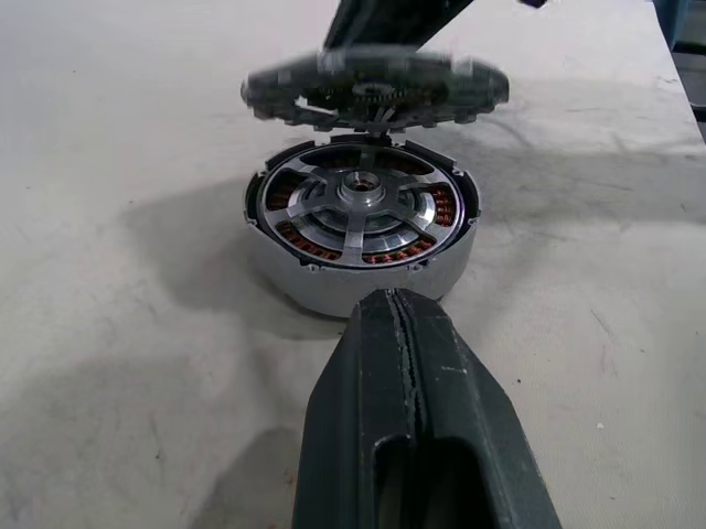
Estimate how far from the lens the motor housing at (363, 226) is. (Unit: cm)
Somewhere near 15.6cm.
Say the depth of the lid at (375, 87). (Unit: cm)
The camera is 13.3cm from the lid at (375, 87).
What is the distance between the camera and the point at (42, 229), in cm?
The depth is 20.0cm.
